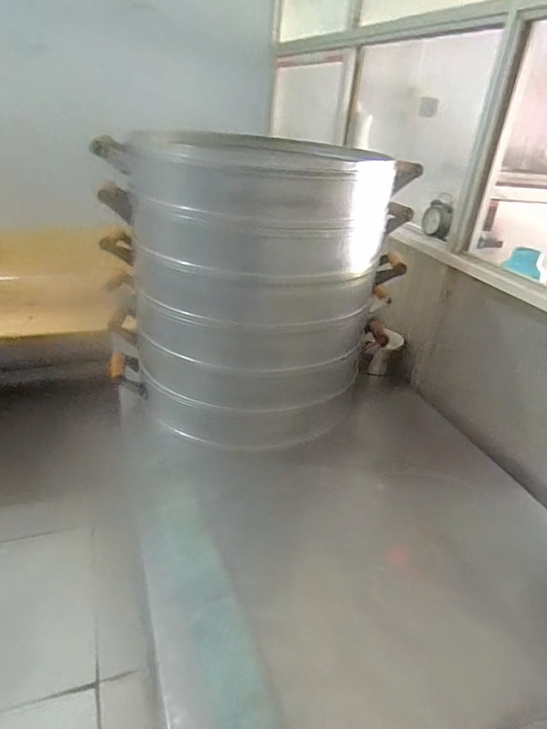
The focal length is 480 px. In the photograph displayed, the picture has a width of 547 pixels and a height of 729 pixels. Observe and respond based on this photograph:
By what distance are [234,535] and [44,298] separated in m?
1.295

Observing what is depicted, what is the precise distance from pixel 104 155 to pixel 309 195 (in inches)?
16.24

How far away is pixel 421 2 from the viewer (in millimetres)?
1416

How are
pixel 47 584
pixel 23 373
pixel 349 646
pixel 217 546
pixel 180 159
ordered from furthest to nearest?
pixel 23 373
pixel 47 584
pixel 180 159
pixel 217 546
pixel 349 646

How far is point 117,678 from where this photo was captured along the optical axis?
1320 mm

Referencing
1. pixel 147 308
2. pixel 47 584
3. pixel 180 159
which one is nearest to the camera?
pixel 180 159

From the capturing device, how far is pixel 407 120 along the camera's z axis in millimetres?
2360

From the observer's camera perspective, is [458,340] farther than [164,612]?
Yes

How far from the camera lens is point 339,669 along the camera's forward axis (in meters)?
0.672

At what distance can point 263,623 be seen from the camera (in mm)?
706

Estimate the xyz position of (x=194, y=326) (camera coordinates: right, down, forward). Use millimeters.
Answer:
(-176, -84, 1070)

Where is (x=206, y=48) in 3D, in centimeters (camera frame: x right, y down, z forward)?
(-32.3, -152.9, 231.9)

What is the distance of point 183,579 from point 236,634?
131 mm

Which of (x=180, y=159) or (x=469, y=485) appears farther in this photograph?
(x=469, y=485)

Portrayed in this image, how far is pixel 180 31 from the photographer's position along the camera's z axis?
2.202 metres

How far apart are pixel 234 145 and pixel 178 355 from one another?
462 mm

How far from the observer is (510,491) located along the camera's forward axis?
1079mm

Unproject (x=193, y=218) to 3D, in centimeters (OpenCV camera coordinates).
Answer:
(-16.0, -29.2, 95.8)

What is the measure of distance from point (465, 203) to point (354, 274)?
1.173 ft

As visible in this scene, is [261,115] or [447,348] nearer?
[447,348]

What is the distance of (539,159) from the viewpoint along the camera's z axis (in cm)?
243.0

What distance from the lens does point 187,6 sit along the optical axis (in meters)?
2.127

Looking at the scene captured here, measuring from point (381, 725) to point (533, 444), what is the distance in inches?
25.95
